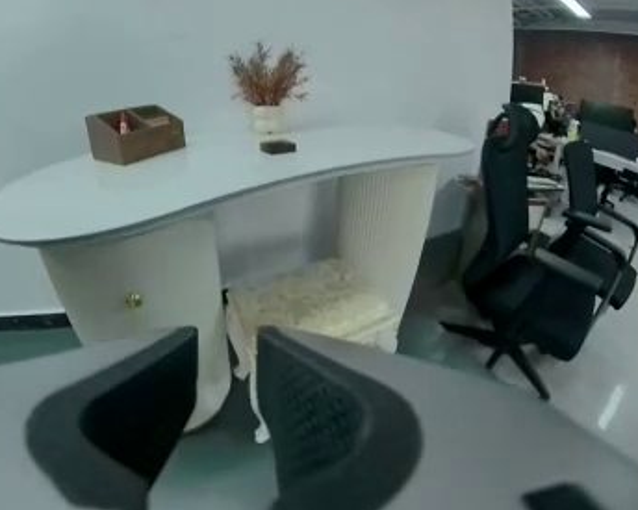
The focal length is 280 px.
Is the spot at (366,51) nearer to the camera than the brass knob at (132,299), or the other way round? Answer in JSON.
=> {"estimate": "brass knob at (132,299)"}
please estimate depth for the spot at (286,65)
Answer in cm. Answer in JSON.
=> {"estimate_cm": 68.7}
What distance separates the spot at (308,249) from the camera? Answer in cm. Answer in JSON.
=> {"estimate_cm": 134.3}
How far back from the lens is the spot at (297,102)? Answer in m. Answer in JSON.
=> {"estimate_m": 0.942}
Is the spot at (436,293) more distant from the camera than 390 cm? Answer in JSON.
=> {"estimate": false}
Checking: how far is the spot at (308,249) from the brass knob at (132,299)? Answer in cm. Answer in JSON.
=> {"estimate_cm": 97.6}
